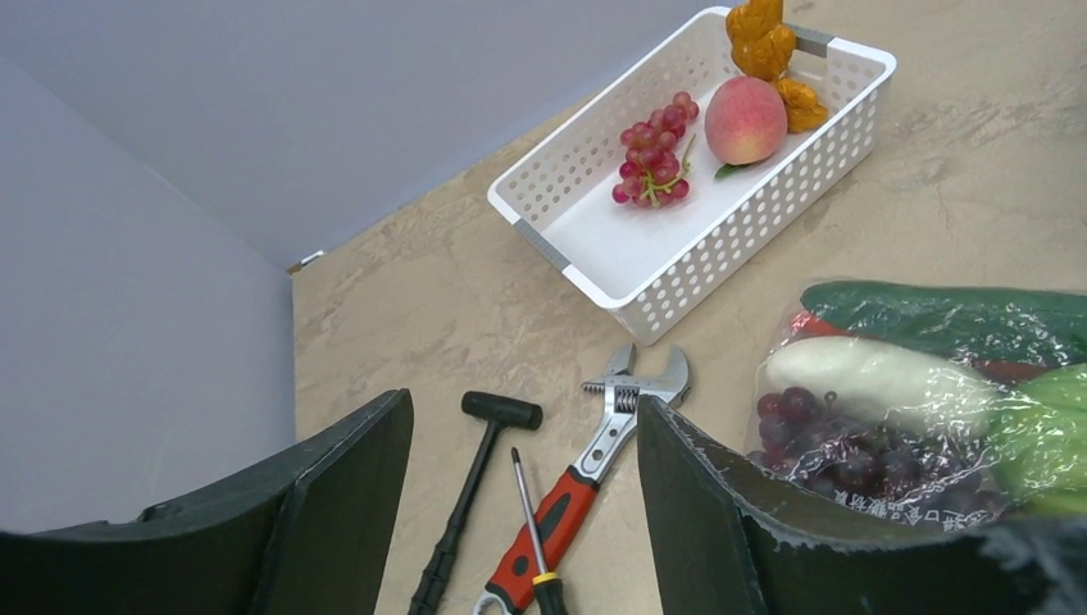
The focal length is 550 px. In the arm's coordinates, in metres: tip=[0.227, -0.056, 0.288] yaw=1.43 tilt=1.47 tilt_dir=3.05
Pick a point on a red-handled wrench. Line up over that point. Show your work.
Red-handled wrench: at (617, 429)
Where the gripper would land: (711, 578)
Offset right in the image ≈ -0.052 m
Offset up in the image ≈ 0.107 m
Image right, in the arm's axes = (cos(yaw), sin(yaw)) = (cos(1.43), sin(1.43)) = (0.140, 0.990)
Image up, in the arm's axes = (-sin(yaw), cos(yaw)) = (-0.990, 0.140)
Move = offset right × image right + offset up × image up = -0.052 × (0.140, 0.990) + 0.107 × (-0.990, 0.140) = (-0.113, -0.036) m
New position = tip + move = (0.227, -0.056) + (-0.113, -0.036) = (0.114, -0.092) m
Distance to move = √((-0.113)² + (-0.036)²) = 0.119 m
Lined up before moving (within 0.02 m)? 0.119 ≥ 0.02, so no
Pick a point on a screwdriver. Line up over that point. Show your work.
Screwdriver: at (532, 514)
Where the gripper would land: (711, 578)
Offset right in the image ≈ -0.118 m
Offset up in the image ≈ 0.048 m
Image right, in the arm's axes = (cos(yaw), sin(yaw)) = (cos(1.43), sin(1.43)) = (0.140, 0.990)
Image up, in the arm's axes = (-sin(yaw), cos(yaw)) = (-0.990, 0.140)
Move = offset right × image right + offset up × image up = -0.118 × (0.140, 0.990) + 0.048 × (-0.990, 0.140) = (-0.064, -0.110) m
New position = tip + move = (0.227, -0.056) + (-0.064, -0.110) = (0.163, -0.166) m
Distance to move = √((-0.064)² + (-0.110)²) = 0.127 m
Lined up before moving (within 0.02 m)? 0.127 ≥ 0.02, so no
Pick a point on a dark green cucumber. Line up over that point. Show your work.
Dark green cucumber: at (950, 322)
Where the gripper would land: (711, 578)
Offset right in the image ≈ 0.165 m
Offset up in the image ≈ 0.108 m
Image right, in the arm's axes = (cos(yaw), sin(yaw)) = (cos(1.43), sin(1.43)) = (0.140, 0.990)
Image up, in the arm's axes = (-sin(yaw), cos(yaw)) = (-0.990, 0.140)
Move = offset right × image right + offset up × image up = 0.165 × (0.140, 0.990) + 0.108 × (-0.990, 0.140) = (-0.084, 0.178) m
New position = tip + move = (0.227, -0.056) + (-0.084, 0.178) = (0.143, 0.122) m
Distance to move = √((-0.084)² + 0.178²) = 0.197 m
Lined up before moving (within 0.02 m)? 0.197 ≥ 0.02, so no
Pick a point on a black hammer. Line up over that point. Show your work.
Black hammer: at (468, 492)
Where the gripper would land: (711, 578)
Offset right in the image ≈ -0.178 m
Offset up in the image ≈ 0.073 m
Image right, in the arm's axes = (cos(yaw), sin(yaw)) = (cos(1.43), sin(1.43)) = (0.140, 0.990)
Image up, in the arm's axes = (-sin(yaw), cos(yaw)) = (-0.990, 0.140)
Move = offset right × image right + offset up × image up = -0.178 × (0.140, 0.990) + 0.073 × (-0.990, 0.140) = (-0.097, -0.166) m
New position = tip + move = (0.227, -0.056) + (-0.097, -0.166) = (0.130, -0.222) m
Distance to move = √((-0.097)² + (-0.166)²) = 0.192 m
Lined up before moving (within 0.02 m)? 0.192 ≥ 0.02, so no
